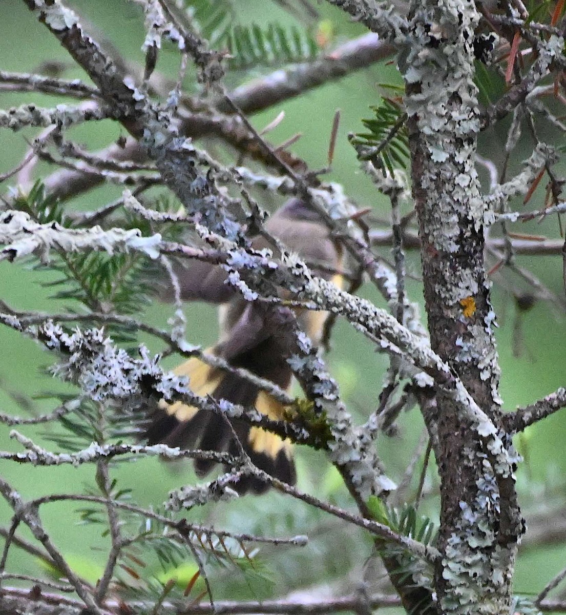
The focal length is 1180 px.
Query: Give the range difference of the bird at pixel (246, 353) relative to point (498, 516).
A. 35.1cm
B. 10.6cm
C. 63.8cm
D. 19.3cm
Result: D
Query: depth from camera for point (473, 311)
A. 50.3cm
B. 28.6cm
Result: B
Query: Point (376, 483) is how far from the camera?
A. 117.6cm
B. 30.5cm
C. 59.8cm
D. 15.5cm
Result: B
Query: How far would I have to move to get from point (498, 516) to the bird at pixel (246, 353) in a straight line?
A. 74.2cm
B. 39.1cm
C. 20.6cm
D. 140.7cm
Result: C
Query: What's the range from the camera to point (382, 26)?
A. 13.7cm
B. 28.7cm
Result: B
